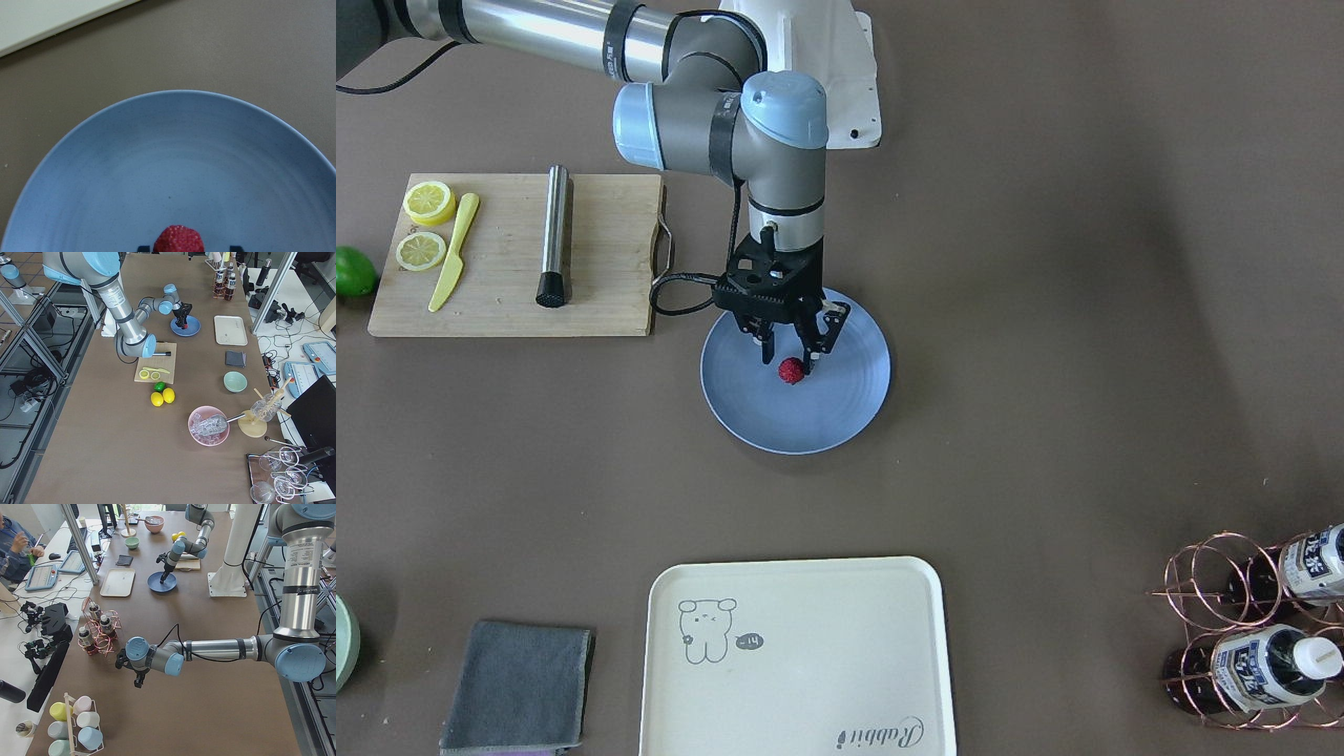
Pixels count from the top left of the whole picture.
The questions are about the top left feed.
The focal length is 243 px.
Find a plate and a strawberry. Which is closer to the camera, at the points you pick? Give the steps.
Plate: at (157, 157), depth ≈ 18.6 cm
Strawberry: at (179, 240), depth ≈ 14.5 cm
Comparison: 14.5 < 18.6
Closer to the camera: strawberry
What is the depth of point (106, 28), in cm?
24.7
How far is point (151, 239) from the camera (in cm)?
17.0
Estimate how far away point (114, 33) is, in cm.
24.4
